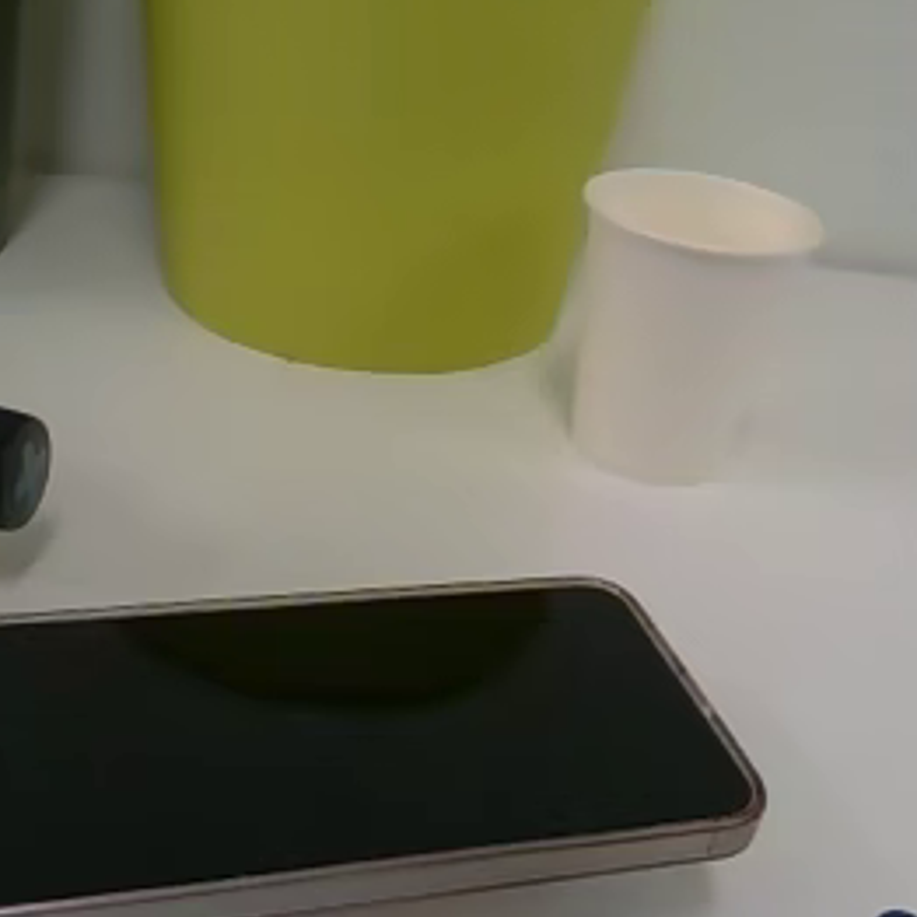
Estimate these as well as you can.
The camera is 21.1cm above the tabletop.
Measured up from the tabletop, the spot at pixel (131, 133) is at 2.2cm.
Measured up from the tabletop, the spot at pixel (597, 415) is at 1.7cm.
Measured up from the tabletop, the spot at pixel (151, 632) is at 4.0cm.
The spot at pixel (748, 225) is 7.6cm above the tabletop.
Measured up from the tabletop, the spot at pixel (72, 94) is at 3.6cm.
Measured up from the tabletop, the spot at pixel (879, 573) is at 0.0cm.
